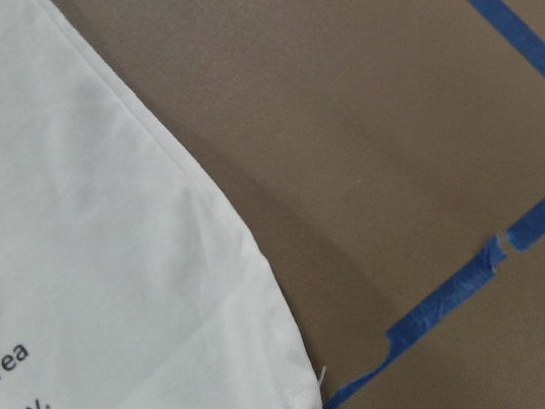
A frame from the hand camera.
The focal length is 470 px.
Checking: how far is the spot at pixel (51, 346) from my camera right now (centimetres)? 19.5 cm
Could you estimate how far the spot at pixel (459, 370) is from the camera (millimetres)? 181 mm
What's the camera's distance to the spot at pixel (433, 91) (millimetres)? 193 mm
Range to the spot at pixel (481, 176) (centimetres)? 18.7 cm
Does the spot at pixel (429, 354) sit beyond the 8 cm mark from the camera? Yes
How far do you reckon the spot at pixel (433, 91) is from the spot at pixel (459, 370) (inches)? 4.3 in
